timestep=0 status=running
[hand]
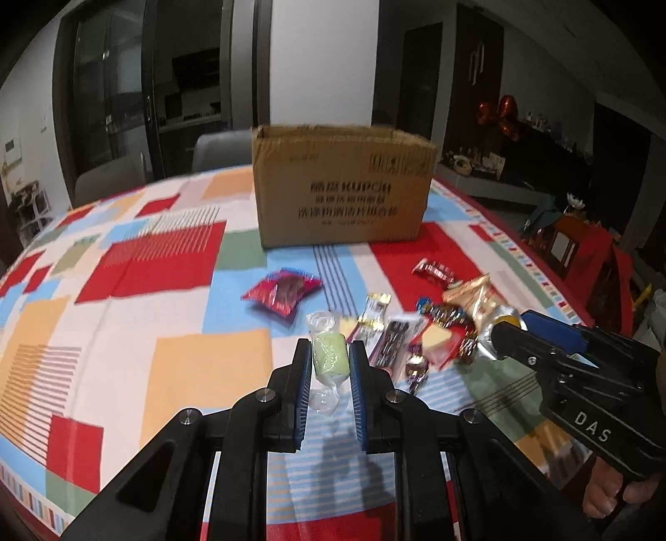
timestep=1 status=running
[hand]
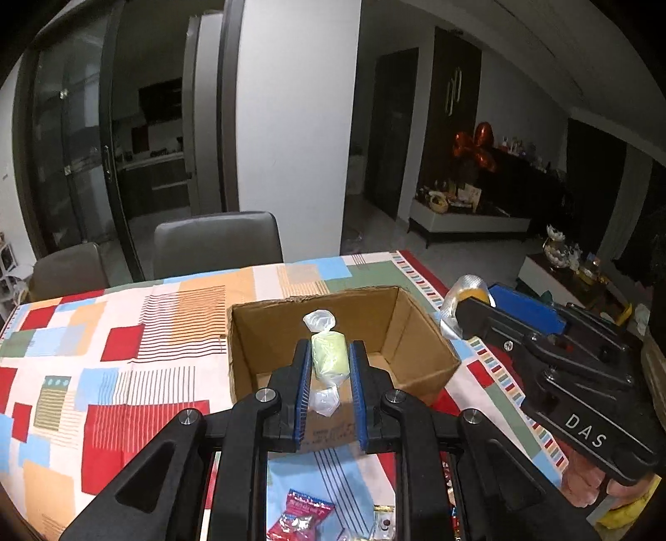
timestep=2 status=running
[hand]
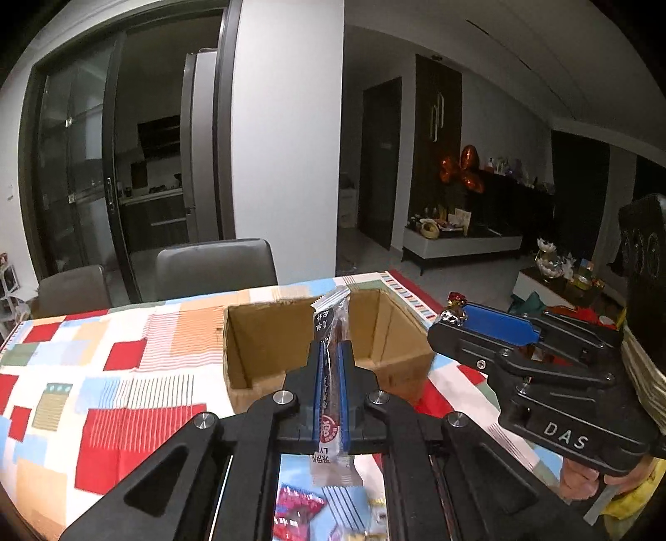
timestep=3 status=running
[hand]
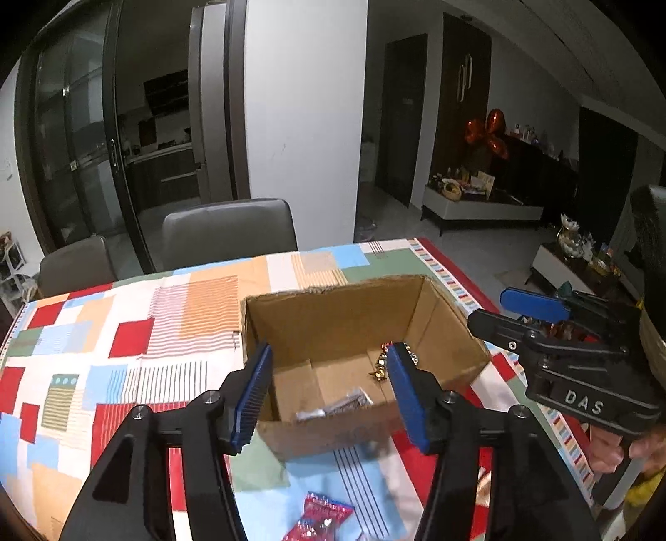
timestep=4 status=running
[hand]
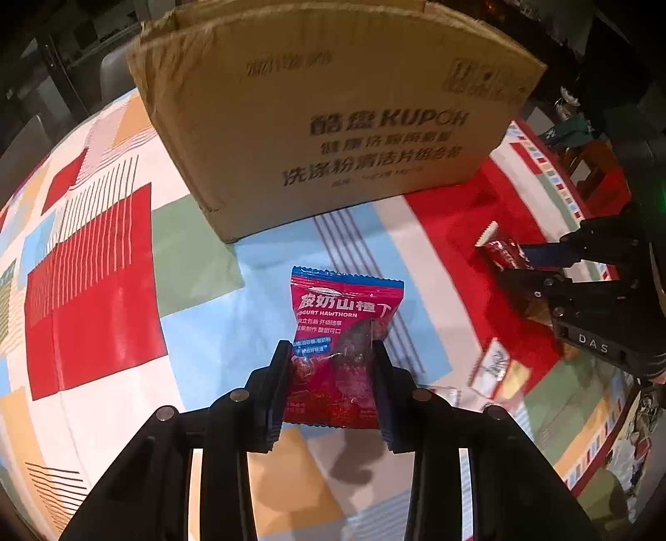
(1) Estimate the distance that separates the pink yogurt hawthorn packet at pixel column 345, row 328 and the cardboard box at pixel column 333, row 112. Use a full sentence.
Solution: The 3D distance between the pink yogurt hawthorn packet at pixel column 345, row 328 and the cardboard box at pixel column 333, row 112 comes to 3.9 inches.
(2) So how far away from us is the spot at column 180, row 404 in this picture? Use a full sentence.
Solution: The spot at column 180, row 404 is at a depth of 5.5 inches.
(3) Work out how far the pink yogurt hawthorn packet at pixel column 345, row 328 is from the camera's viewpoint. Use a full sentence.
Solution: The camera's distance to the pink yogurt hawthorn packet at pixel column 345, row 328 comes out to 4.3 inches.
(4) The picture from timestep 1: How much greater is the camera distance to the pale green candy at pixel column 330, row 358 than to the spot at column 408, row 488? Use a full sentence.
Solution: Seen from the camera, the pale green candy at pixel column 330, row 358 lies further off than the spot at column 408, row 488 by about 3.0 inches.
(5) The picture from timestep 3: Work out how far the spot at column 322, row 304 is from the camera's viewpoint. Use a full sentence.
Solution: The camera's distance to the spot at column 322, row 304 comes out to 11.8 inches.
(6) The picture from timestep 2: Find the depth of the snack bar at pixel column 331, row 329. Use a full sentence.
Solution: The range from the camera to the snack bar at pixel column 331, row 329 is 5.2 inches.
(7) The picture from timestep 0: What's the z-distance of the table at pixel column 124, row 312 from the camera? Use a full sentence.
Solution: The table at pixel column 124, row 312 has a depth from the camera of 9.6 inches.
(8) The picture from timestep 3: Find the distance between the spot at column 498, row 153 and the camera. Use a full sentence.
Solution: The camera is separated from the spot at column 498, row 153 by 73.3 inches.
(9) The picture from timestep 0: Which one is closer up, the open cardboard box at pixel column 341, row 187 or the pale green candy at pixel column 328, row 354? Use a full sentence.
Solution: The open cardboard box at pixel column 341, row 187 and the pale green candy at pixel column 328, row 354 differ in depth, and the closer of them is the pale green candy.
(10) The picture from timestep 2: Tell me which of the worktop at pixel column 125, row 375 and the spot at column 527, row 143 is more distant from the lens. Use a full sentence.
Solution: Of the two, the worktop at pixel column 125, row 375 and the spot at column 527, row 143, the farther is the spot at column 527, row 143.
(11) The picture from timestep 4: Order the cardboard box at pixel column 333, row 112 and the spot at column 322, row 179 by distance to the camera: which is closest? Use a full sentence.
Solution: Comparing the cardboard box at pixel column 333, row 112 with the spot at column 322, row 179, the nearer to the camera is the cardboard box at pixel column 333, row 112.
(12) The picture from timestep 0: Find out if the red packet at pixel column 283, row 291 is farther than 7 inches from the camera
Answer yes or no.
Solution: yes
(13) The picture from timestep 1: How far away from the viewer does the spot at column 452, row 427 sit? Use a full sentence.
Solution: The spot at column 452, row 427 sits 2.6 inches from the camera.
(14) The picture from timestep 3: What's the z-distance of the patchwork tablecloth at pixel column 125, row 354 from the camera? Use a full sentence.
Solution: The camera sees the patchwork tablecloth at pixel column 125, row 354 at a depth of 13.9 inches.
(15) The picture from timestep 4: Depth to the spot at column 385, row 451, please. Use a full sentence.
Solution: From the lens, the spot at column 385, row 451 is about 5.5 inches away.
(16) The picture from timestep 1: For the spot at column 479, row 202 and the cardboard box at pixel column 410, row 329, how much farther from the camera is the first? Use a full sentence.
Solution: Behind the cardboard box at pixel column 410, row 329, at a greater camera distance, sits the spot at column 479, row 202, by 82.9 inches.
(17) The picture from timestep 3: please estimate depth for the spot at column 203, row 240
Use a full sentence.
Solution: The camera is separated from the spot at column 203, row 240 by 24.1 inches.
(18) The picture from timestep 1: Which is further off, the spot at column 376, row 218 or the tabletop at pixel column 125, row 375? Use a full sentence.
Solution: Comparing how far the spot at column 376, row 218 and the tabletop at pixel column 125, row 375 are from the camera, the farther is the spot at column 376, row 218.
